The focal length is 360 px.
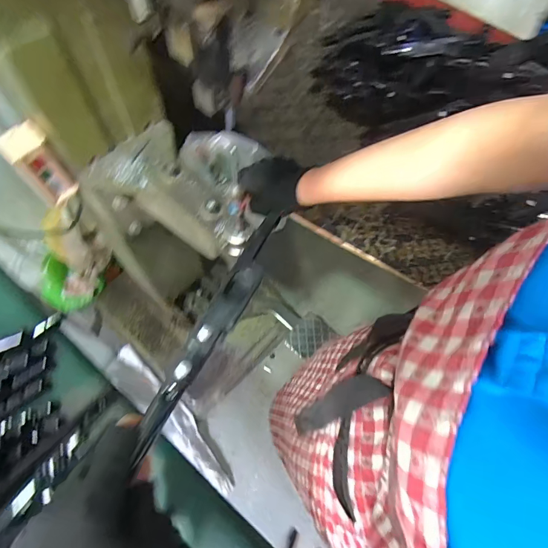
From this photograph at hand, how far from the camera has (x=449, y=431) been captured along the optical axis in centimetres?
15.2

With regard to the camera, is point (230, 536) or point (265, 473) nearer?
point (230, 536)

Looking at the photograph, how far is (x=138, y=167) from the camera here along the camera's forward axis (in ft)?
1.702

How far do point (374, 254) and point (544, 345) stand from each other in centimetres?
44.1

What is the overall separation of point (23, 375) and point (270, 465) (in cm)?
89.3

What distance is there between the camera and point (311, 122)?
2.274 feet

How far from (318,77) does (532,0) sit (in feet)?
2.706

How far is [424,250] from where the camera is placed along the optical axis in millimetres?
591

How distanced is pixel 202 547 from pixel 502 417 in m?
0.371

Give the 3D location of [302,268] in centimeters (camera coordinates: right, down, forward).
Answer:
(10.3, -1.9, 133.9)

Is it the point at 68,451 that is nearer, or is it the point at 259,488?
the point at 68,451

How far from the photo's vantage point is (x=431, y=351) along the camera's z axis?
20.4 cm

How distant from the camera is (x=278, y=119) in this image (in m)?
0.689

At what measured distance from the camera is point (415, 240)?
599 millimetres

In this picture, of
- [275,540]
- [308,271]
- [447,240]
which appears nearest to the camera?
[447,240]

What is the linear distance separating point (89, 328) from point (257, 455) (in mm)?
658

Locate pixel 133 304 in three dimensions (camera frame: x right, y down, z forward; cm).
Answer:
(-45.2, 9.8, 117.0)

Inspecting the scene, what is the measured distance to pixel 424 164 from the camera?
36.2cm

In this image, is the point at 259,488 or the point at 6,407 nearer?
the point at 6,407

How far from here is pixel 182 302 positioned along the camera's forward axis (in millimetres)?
1073

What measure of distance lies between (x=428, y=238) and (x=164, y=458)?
50.1 centimetres

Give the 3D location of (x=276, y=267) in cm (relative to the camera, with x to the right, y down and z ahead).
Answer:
(0.8, -2.3, 133.5)

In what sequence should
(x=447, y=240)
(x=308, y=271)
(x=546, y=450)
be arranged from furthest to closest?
1. (x=308, y=271)
2. (x=447, y=240)
3. (x=546, y=450)
